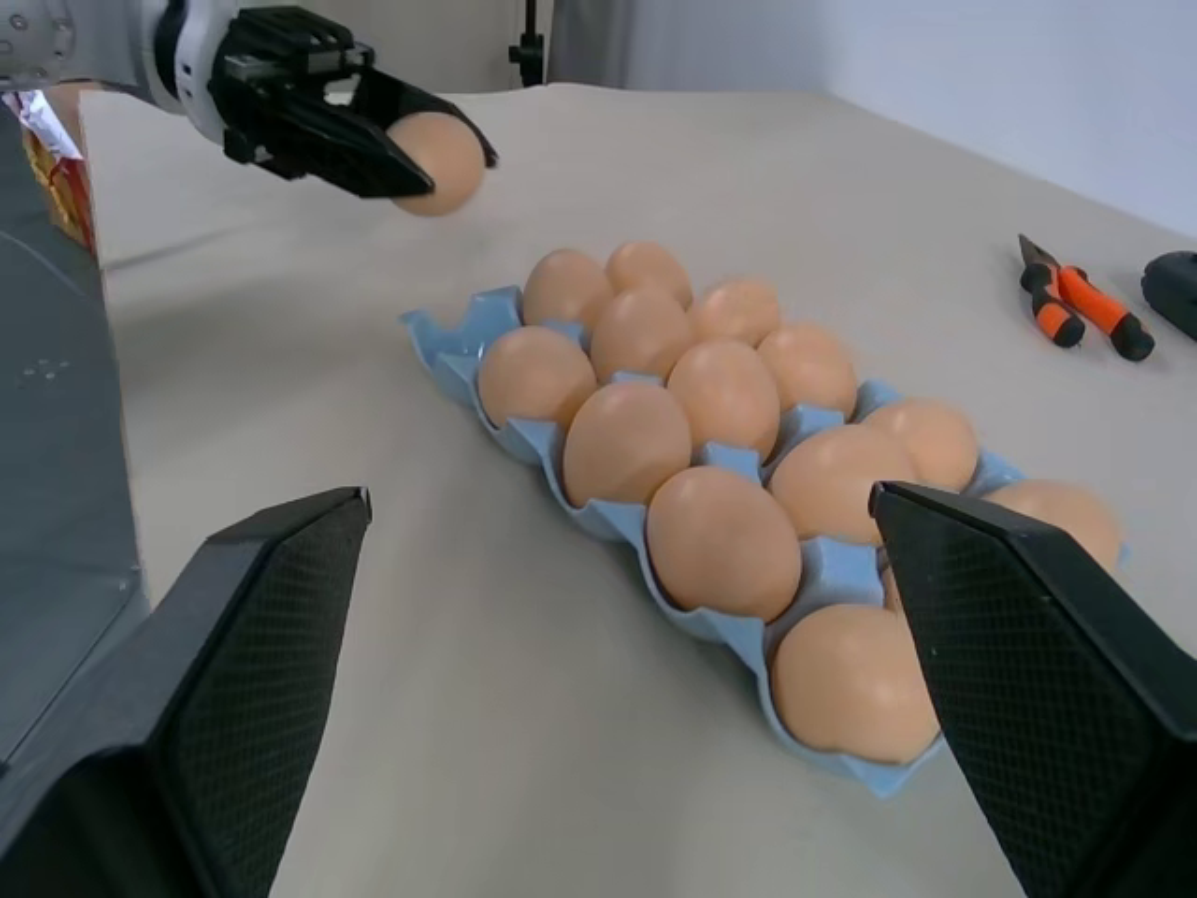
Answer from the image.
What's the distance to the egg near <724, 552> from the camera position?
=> Depth: 21.2 centimeters.
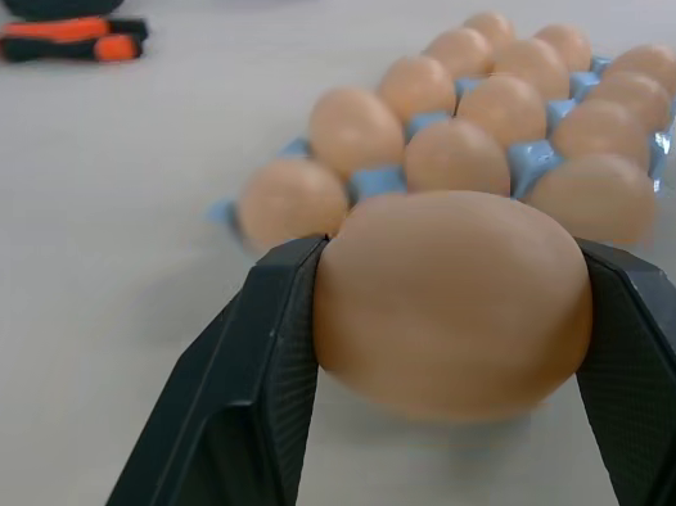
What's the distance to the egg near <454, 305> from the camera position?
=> Depth: 8.1 centimeters.
